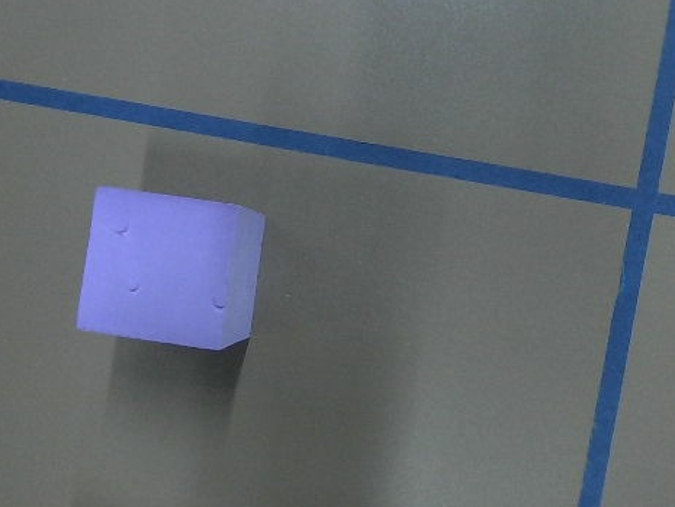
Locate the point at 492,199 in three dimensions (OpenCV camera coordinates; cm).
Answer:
(7.5, -2.6, 32.5)

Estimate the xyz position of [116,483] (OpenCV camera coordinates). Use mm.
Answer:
(-111, 115, 338)

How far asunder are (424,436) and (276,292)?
0.101m

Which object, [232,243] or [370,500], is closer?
[232,243]

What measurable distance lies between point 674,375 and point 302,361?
177 millimetres

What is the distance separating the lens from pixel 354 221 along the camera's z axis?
0.330 m

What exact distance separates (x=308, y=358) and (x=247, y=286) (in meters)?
0.049

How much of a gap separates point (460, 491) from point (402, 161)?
162mm

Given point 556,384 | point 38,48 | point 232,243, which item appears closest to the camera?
point 232,243

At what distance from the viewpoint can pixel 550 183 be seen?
32.3 centimetres

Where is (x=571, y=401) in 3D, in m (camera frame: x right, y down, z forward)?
(0.112, 0.071, 0.320)

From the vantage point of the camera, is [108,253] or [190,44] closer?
[108,253]

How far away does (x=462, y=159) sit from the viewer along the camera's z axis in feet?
1.071

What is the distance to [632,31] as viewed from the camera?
321 millimetres

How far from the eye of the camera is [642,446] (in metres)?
0.317

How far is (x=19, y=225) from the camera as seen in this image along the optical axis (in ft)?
1.128

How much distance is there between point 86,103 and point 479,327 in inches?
8.97

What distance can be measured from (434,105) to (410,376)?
5.25 inches

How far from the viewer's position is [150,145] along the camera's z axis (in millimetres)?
339

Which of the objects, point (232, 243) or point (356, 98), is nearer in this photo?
point (232, 243)

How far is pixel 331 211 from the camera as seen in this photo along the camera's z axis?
33.1 cm

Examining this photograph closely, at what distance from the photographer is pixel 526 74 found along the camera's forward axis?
12.77 inches

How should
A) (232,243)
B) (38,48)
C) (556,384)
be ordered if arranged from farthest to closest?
(38,48) > (556,384) > (232,243)
